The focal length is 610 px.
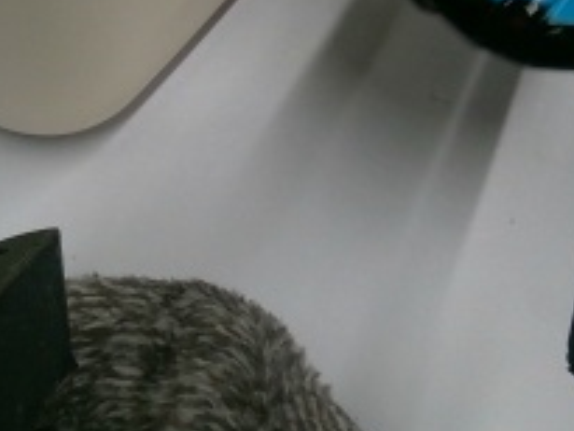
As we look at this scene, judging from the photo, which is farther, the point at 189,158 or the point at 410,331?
the point at 189,158

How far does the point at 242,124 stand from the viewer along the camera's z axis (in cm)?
20.5

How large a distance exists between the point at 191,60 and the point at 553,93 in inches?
5.37

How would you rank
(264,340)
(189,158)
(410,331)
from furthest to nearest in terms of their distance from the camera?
(189,158)
(410,331)
(264,340)

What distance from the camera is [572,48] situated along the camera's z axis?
5.80 inches

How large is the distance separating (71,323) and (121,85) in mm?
84

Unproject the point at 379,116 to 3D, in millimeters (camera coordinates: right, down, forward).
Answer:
(32, -35, 216)

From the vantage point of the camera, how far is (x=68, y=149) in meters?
0.19

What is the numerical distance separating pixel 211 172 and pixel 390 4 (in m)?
0.11

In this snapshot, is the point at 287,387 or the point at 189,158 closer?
the point at 287,387

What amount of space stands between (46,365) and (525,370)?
0.14m

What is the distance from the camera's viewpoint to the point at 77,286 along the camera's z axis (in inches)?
4.86

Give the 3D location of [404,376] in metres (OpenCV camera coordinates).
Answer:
(0.032, 0.044, 0.166)

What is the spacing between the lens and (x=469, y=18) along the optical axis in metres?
0.15

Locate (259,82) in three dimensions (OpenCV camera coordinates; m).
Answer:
(-0.010, -0.047, 0.216)

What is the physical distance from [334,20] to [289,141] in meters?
0.06

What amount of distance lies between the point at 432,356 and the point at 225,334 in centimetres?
7.7

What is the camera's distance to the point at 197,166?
0.19 meters

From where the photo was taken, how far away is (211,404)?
101mm

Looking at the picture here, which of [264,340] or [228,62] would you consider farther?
[228,62]

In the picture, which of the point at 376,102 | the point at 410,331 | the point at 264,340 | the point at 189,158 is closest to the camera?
the point at 264,340

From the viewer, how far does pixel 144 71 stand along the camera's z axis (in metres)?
0.18

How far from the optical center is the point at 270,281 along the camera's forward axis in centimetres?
17.6
